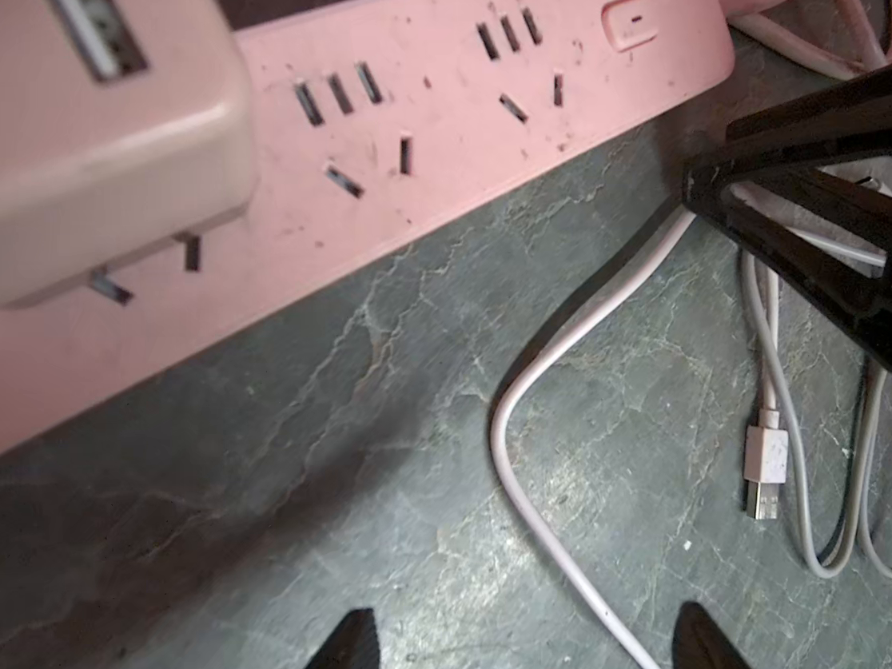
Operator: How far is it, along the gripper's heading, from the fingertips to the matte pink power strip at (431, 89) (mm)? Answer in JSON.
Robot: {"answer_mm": 59}
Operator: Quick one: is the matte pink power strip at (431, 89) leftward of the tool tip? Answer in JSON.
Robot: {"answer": true}
